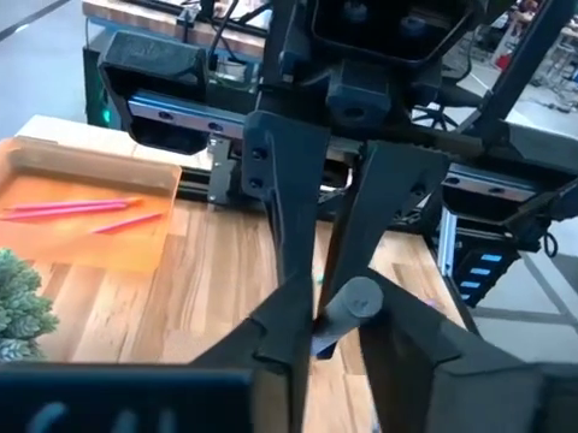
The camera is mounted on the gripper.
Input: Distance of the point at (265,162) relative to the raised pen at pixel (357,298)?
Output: ~82mm
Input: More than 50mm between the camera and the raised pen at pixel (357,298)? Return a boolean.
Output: True
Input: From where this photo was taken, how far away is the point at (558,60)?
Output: ~5328mm
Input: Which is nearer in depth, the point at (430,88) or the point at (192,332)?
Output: The point at (430,88)
